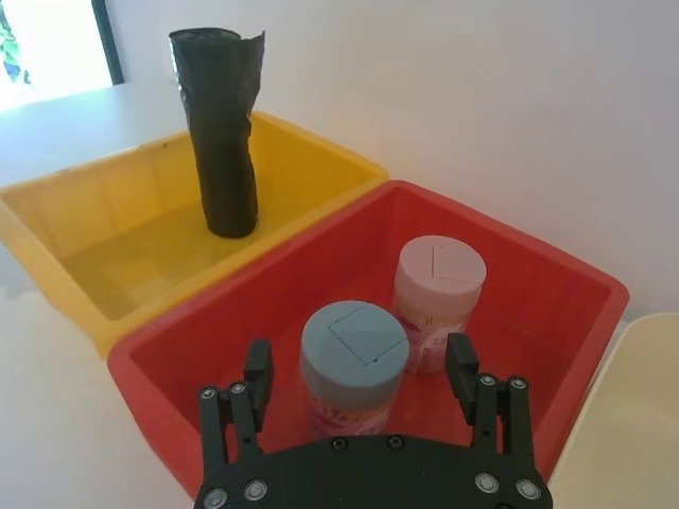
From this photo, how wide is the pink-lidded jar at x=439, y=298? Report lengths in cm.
about 4.3 centimeters
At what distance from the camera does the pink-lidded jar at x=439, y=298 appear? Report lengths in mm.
about 219 millimeters
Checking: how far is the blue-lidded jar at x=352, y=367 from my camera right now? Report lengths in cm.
about 17.5 centimeters
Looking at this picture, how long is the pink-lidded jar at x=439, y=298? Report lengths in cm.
about 8.4 centimeters
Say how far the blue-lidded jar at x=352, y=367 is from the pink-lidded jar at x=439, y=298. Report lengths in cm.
about 6.9 centimeters
